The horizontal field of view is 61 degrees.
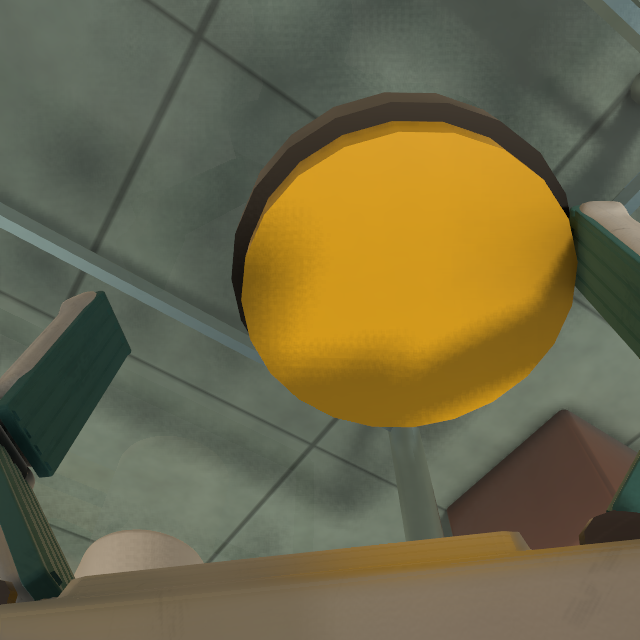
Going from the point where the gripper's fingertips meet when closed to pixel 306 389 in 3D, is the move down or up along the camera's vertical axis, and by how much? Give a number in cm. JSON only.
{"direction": "down", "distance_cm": 3.5}

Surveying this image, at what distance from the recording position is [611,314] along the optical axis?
5.50 inches

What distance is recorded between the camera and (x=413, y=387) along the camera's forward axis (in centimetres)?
17.9

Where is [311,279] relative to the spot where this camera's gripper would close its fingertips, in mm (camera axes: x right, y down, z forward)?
(-6, 0, -13)

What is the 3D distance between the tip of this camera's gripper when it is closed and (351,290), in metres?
0.013

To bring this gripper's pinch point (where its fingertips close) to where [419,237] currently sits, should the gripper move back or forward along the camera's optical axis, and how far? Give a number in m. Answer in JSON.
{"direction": "back", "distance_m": 0.020}

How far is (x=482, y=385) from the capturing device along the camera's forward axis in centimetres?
17.9

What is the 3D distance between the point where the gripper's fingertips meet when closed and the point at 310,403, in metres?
0.042

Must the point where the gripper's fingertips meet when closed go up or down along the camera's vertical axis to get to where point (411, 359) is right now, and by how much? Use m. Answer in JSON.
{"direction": "down", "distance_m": 0.024}

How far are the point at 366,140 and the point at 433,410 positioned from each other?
93 millimetres

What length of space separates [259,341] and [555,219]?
0.093m

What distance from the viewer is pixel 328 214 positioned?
14.9 cm

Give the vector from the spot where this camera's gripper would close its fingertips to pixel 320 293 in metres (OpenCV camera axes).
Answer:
(-0.004, 0.004, -0.011)

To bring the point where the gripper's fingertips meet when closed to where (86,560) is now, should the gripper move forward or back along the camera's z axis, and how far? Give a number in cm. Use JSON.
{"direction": "forward", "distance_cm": 8.4}

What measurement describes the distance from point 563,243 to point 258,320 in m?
0.092

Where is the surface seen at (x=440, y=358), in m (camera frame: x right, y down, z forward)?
(0.039, 0.012, 0.173)

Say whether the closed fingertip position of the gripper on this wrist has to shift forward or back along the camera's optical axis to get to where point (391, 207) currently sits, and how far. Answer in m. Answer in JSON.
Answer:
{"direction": "back", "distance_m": 0.025}

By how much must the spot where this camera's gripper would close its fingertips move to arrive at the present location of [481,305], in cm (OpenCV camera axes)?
(4.5, 0.7, -0.9)

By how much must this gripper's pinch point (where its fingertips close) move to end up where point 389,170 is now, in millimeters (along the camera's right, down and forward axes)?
(15, -28, -30)

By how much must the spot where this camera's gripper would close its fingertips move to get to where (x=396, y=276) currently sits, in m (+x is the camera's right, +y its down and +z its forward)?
(0.019, -0.001, -0.014)
